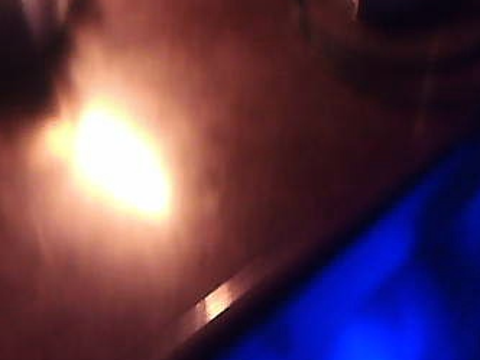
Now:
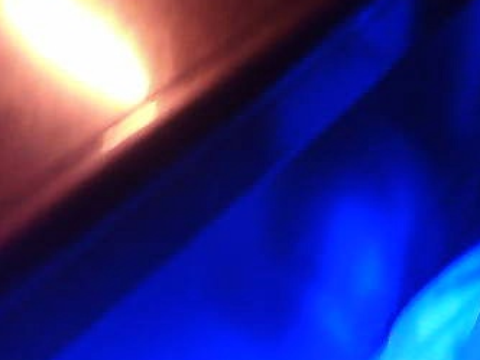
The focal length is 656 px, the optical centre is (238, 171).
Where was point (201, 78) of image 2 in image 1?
[238, 292]
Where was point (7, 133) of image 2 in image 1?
[73, 340]
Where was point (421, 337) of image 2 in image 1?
out of view
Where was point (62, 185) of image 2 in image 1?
out of view
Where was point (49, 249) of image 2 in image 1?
out of view
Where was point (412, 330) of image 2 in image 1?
out of view
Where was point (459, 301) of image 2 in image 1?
out of view
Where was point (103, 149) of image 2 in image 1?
out of view
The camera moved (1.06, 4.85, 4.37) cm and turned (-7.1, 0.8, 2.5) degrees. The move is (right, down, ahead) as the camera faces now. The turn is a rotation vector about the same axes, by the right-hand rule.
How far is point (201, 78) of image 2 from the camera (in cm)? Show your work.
Same point in image 1: (238, 292)
Lens distortion: small
With the camera's turn undone = (238, 292) rotated by (7.1, -0.8, -2.5) degrees = (232, 210)
Disparity in y = 210 − 78 = 132 px
Pixels from centre = 210 − 171 = 39 px
Depth = (focal length × move down − pixels from centre × move ahead) ÷ disparity = (656 × 4.85 − 39 × 4.37) ÷ 132 = (3181.6 − 170.43) ÷ 132 = 3011.17 ÷ 132 = 22.8 cm
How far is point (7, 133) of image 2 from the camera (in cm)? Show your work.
Same point in image 1: (73, 340)
Lens distortion: small
With the camera's turn undone = (73, 340) rotated by (7.1, -0.8, -2.5) degrees = (73, 263)
Disparity in y = 263 − 133 = 130 px
Pixels from centre = 263 − 171 = 92 px
Depth = (focal length × move down − pixels from centre × move ahead) ÷ disparity = (656 × 4.85 − 92 × 4.37) ÷ 130 = (3181.6 − 402.04) ÷ 130 = 2779.56 ÷ 130 = 21.4 cm
